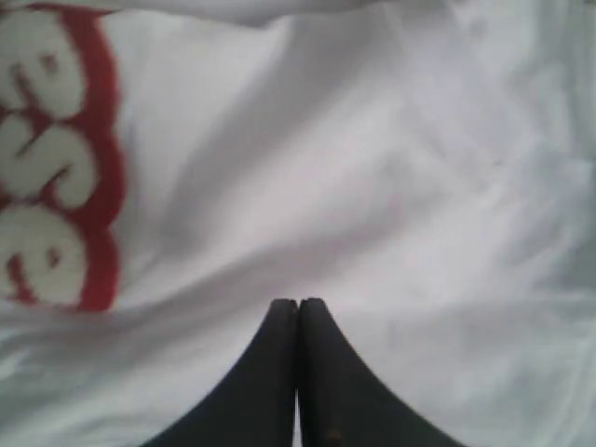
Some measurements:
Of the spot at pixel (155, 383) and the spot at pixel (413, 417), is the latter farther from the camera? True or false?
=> False
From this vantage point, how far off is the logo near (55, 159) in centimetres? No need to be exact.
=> 21 centimetres
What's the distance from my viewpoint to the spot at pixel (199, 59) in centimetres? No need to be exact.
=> 20 centimetres
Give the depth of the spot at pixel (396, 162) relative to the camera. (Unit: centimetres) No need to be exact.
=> 19 centimetres
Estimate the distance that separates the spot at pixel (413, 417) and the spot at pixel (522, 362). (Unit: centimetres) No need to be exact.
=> 14 centimetres
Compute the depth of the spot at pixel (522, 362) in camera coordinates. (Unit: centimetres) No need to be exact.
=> 18 centimetres
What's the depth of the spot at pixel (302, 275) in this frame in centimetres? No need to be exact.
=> 20 centimetres
